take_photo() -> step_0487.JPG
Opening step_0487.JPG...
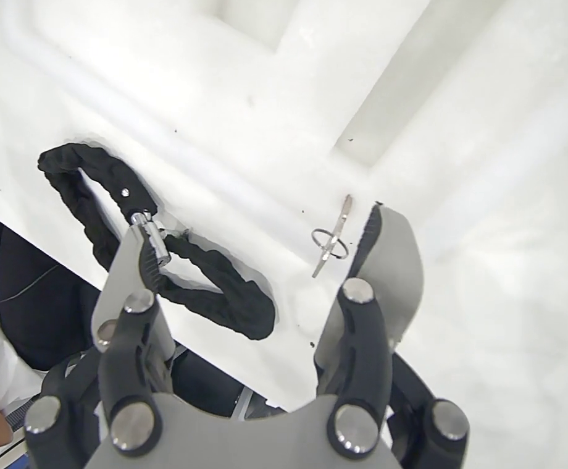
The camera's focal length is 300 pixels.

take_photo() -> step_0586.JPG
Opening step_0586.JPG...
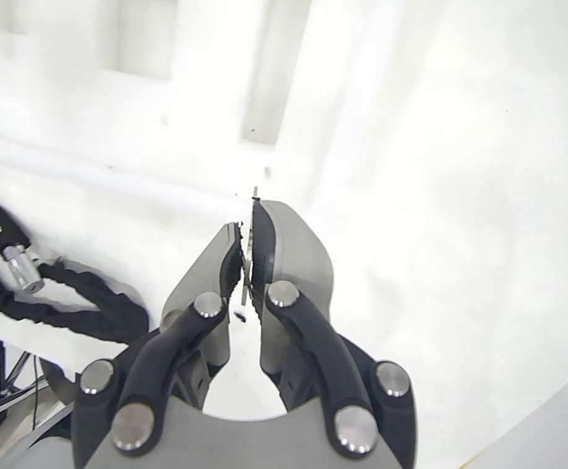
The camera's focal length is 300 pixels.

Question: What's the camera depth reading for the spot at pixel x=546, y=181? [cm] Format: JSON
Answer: {"result_cm": 21.5}

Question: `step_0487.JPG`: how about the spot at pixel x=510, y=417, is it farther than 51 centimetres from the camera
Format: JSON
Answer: {"result": false}

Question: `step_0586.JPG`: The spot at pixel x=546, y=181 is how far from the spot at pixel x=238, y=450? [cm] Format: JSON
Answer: {"result_cm": 26.5}

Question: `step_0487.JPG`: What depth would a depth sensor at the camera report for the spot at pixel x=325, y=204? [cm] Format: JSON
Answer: {"result_cm": 16.5}

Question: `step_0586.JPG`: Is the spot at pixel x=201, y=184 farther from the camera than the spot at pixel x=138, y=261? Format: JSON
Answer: {"result": false}

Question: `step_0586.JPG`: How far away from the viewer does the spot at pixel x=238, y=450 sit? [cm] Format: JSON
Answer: {"result_cm": 5.6}

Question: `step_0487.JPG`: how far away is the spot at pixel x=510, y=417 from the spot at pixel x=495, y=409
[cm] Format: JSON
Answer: {"result_cm": 1.4}

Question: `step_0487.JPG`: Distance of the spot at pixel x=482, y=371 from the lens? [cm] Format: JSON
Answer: {"result_cm": 22.5}

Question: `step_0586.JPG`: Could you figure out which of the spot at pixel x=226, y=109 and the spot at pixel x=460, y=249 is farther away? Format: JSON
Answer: {"result": "spot at pixel x=460, y=249"}

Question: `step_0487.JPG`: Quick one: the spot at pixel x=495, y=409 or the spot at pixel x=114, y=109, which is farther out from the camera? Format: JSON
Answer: {"result": "spot at pixel x=495, y=409"}

